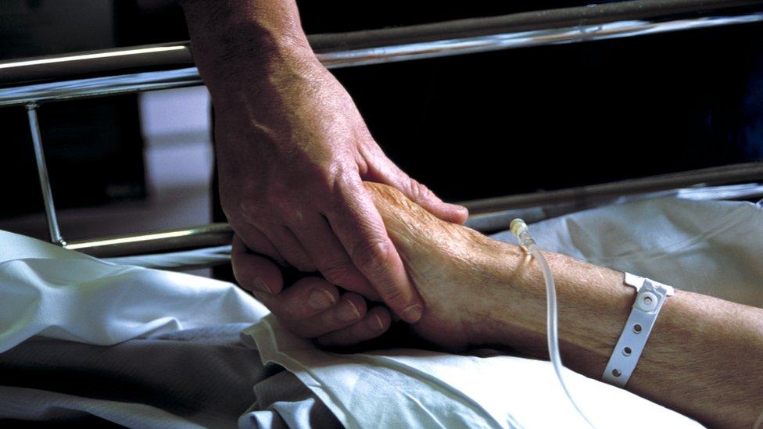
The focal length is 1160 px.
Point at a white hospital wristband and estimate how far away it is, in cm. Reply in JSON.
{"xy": [635, 329], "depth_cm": 78.9}
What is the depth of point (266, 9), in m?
0.865
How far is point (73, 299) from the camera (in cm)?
77.7
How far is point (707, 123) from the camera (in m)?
1.183
